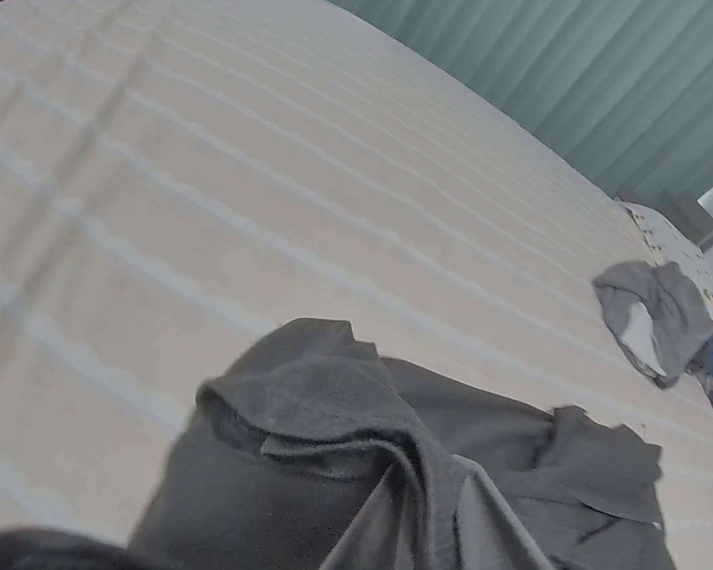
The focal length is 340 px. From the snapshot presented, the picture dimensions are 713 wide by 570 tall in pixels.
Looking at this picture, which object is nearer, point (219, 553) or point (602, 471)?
point (219, 553)

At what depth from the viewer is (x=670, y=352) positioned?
36.4 centimetres

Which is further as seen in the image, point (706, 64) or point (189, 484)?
point (706, 64)

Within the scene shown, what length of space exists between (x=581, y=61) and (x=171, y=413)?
1673mm

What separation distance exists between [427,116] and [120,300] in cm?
63.4

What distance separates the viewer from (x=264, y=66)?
0.478 metres

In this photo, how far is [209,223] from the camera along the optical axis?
0.271 metres

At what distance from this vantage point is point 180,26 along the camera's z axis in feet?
1.504

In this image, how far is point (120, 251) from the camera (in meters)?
0.225

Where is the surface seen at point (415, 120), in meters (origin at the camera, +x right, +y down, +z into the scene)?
(0.098, -0.303, 0.591)

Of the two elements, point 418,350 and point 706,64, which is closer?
point 418,350

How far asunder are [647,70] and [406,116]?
4.257 ft

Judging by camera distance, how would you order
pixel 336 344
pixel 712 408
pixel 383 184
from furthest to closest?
pixel 712 408 → pixel 383 184 → pixel 336 344

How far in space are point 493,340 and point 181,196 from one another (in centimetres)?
31.2

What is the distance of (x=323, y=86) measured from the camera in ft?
1.685

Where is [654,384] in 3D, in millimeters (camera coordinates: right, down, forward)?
(465, 163, 402)

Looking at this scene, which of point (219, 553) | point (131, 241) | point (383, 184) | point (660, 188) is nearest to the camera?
point (219, 553)

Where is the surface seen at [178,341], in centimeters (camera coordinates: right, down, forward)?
(-11.2, 3.4, 20.8)

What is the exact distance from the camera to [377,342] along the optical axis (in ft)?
0.870

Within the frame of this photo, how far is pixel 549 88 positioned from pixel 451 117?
0.887 m

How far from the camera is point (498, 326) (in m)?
0.334

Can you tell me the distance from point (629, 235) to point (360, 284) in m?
1.070

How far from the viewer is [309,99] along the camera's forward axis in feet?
1.531
